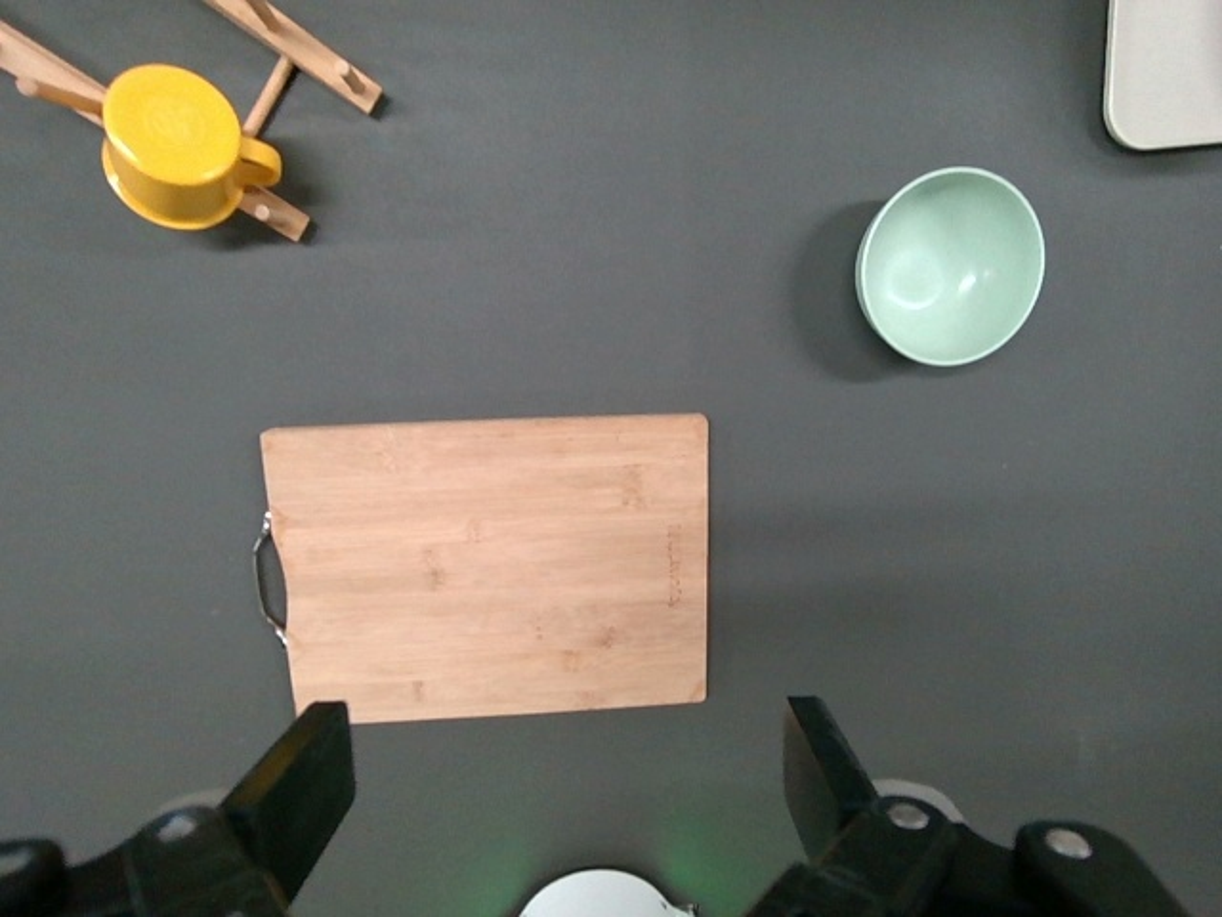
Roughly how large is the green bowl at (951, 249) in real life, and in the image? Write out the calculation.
Actual size ~ 13.1 cm
Edges: (888, 202), (1016, 330)
Size in the image = sqrt((1016 - 888)**2 + (330 - 202)**2) = 181 px
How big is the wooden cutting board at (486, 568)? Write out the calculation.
Actual size ~ 32.3 cm
Edges: (284, 577), (704, 559)
Size in the image = sqrt((704 - 284)**2 + (577 - 559)**2) = 420 px
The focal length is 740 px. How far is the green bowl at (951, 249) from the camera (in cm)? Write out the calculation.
Depth = focal length * actual size / size in the image = 740 * 13.1 / 181 = 53.6 cm
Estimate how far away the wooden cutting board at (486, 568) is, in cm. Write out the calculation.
Depth = focal length * actual size / size in the image = 740 * 32.3 / 420 = 56.9 cm
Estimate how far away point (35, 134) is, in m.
0.496
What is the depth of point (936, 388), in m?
0.588
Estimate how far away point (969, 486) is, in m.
0.608
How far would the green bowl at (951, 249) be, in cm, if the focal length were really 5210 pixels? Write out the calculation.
Depth = focal length * actual size / size in the image = 5210 * 13.1 / 181 = 377.1 cm
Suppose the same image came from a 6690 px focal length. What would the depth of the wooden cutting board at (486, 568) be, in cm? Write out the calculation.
Depth = focal length * actual size / size in the image = 6690 * 32.3 / 420 = 514.5 cm
